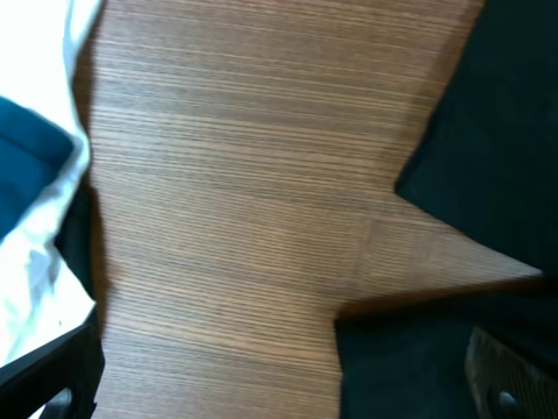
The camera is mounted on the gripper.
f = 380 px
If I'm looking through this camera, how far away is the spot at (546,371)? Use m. 0.067 meters
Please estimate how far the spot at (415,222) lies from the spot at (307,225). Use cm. 6.3 centimeters
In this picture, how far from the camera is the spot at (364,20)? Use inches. 7.8 inches
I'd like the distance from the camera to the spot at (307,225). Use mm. 220 millimeters
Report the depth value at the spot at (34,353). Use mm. 76 millimeters
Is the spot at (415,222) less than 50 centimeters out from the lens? Yes
